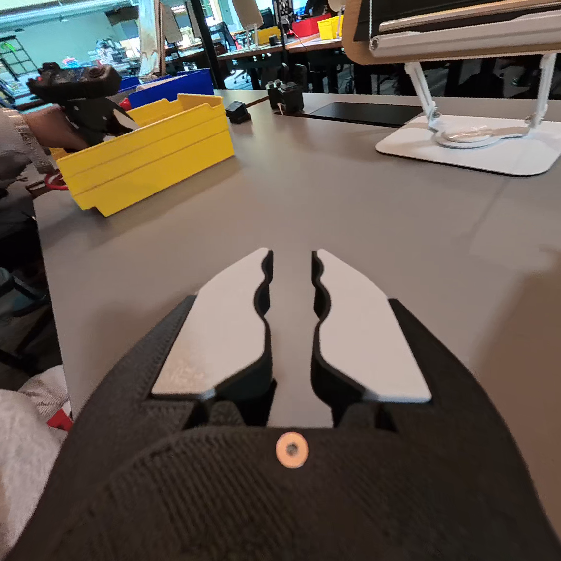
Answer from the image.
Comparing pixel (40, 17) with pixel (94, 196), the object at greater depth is pixel (40, 17).
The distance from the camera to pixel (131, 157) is 42.5 cm.
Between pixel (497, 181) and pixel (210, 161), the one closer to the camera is pixel (497, 181).
